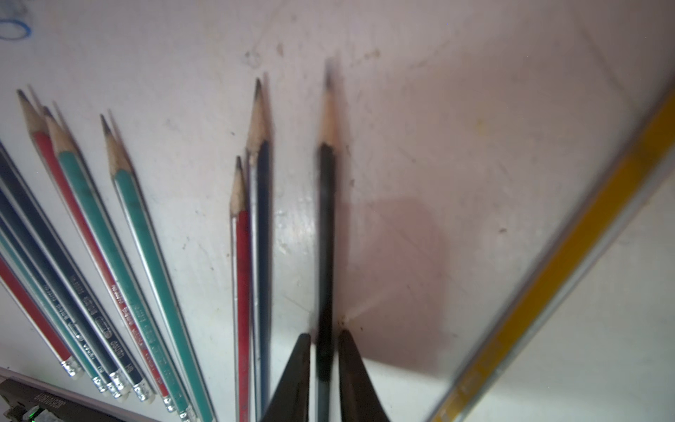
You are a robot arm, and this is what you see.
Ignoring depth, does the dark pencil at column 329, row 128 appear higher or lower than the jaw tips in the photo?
Higher

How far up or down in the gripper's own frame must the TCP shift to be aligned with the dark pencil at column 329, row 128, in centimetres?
Up: 7.7 cm

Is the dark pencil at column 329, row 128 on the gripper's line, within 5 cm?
Nope

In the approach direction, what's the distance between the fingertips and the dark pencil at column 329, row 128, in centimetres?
0.9 cm

